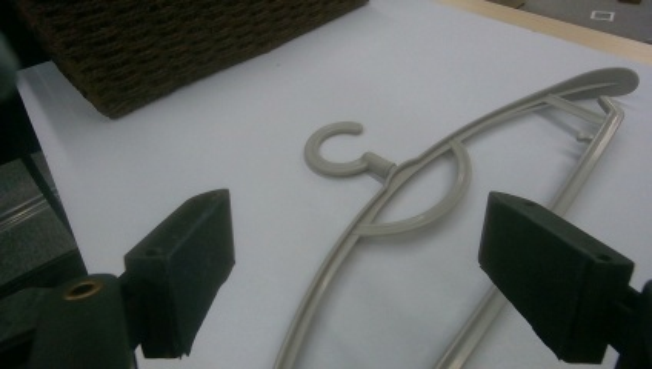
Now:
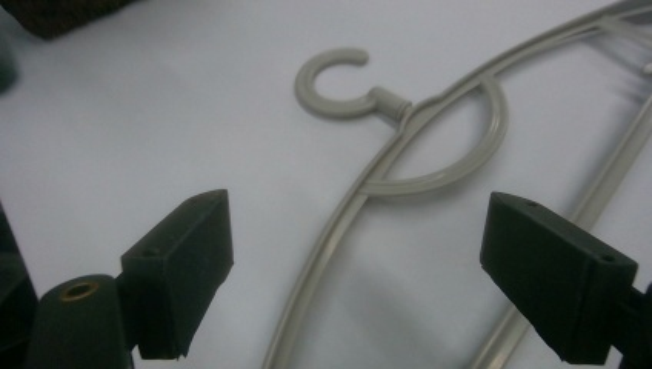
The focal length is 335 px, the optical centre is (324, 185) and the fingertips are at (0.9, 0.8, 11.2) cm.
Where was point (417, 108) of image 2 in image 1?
[400, 168]
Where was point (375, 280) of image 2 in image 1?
[365, 302]
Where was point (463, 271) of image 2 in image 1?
[437, 295]
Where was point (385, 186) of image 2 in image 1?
[373, 228]
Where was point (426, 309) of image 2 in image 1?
[406, 325]
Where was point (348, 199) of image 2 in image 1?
[343, 238]
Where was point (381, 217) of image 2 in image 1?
[371, 254]
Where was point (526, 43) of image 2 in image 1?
[487, 116]
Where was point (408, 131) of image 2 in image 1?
[392, 185]
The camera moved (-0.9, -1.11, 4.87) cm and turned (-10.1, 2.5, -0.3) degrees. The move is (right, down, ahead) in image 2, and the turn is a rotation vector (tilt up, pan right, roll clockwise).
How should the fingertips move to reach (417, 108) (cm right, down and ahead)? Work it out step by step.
Match in image 1: (400, 168)
Lens distortion: small
With the camera's turn undone = (400, 168) rotated by (10.1, -2.5, 0.3) degrees = (387, 108)
Shift in x = 387 - 417 = -30 px
Pixels from centre = 387 - 324 = 63 px
Depth = (focal length * move right - pixels from centre * move ahead) / shift = (335 * (-0.9) - 63 * 4.87) / (-30) = (-301.5 - 306.81) / (-30) = -608.31 / (-30) = 20.3 cm
Right of the camera = (x - centre x) * depth / focal length = (417 - 324) * 20.3 / 335 = 5.6 cm
Down from the camera = (y - centre y) * depth / focal length = (108 - 185) * 20.3 / 335 = -4.7 cm
Offset = (right, down, depth) - fingertips = (5.6, -4.7, 20.3) - (0.9, 0.8, 11.2) = (4.7, -5.5, 9.1) cm
Between the fingers? no
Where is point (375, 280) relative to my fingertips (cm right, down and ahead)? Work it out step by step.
Match in image 1: (365, 302)
Lens distortion: small
With the camera's turn undone = (365, 302) rotated by (10.1, -2.5, 0.3) degrees = (348, 239)
Shift in y = 239 - 280 = -41 px
Pixels from centre = 239 - 185 = 54 px
Depth = (focal length * move down - pixels from centre * move ahead) / shift = (335 * (-1.11) - 54 * 4.87) / (-41) = (-371.85 - 262.98) / (-41) = -634.83 / (-41) = 15.5 cm
Right of the camera = (x - centre x) * depth / focal length = (375 - 324) * 15.5 / 335 = 2.4 cm
Down from the camera = (y - centre y) * depth / focal length = (280 - 185) * 15.5 / 335 = 4.4 cm
Offset = (right, down, depth) - fingertips = (2.4, 4.4, 15.5) - (0.9, 0.8, 11.2) = (1.5, 3.6, 4.3) cm
Between the fingers? no
